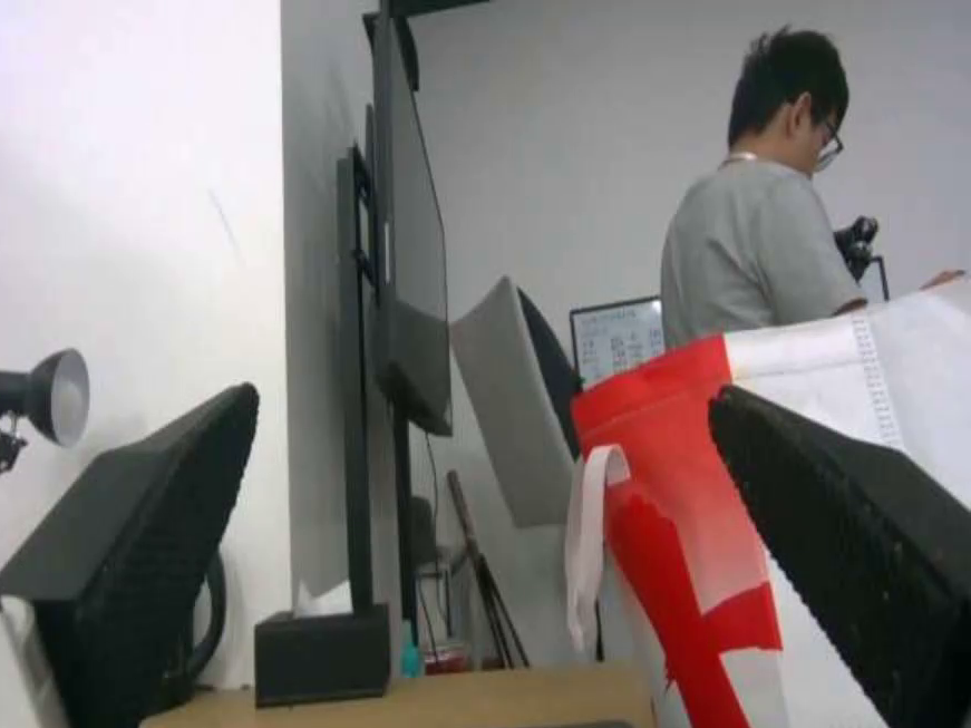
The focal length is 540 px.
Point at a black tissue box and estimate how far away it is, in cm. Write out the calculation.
Pixel: (314, 659)
Opposite edges: (254, 661), (389, 650)
Apparent span = √((389 - 254)² + (661 - 650)²) = 135 px
Physical span ≈ 21.0 cm
Distance = focal length · physical span / apparent span = 540 · 21.0 / 135 = 84.0 cm
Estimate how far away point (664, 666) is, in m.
0.361
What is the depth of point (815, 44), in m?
1.170
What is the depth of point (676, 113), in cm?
346.9
